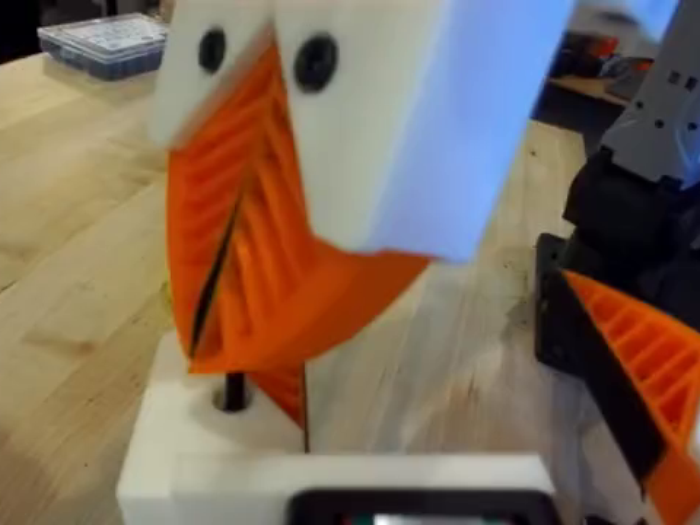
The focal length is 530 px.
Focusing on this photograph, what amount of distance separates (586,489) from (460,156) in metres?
0.326

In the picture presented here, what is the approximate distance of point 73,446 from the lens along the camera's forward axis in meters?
0.284

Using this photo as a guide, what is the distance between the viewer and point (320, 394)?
0.356m

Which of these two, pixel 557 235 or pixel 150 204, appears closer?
pixel 150 204

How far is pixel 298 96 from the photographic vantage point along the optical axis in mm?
103

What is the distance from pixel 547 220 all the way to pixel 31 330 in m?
0.538

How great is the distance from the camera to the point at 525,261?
55.2 cm

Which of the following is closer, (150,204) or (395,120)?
(395,120)

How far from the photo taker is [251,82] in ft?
0.427

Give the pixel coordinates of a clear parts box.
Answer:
(108,41)

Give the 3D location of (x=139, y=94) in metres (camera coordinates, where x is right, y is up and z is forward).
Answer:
(-0.275, 0.220, 0.672)

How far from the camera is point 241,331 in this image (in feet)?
0.404

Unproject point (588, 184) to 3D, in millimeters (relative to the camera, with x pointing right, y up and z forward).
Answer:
(184, 61, 433)

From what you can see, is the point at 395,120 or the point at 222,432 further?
the point at 222,432

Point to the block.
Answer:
(188,436)

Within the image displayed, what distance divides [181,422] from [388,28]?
0.086 meters

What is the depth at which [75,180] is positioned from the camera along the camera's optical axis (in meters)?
0.489

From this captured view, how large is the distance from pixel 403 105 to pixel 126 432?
282 millimetres

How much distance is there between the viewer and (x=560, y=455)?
0.364 metres
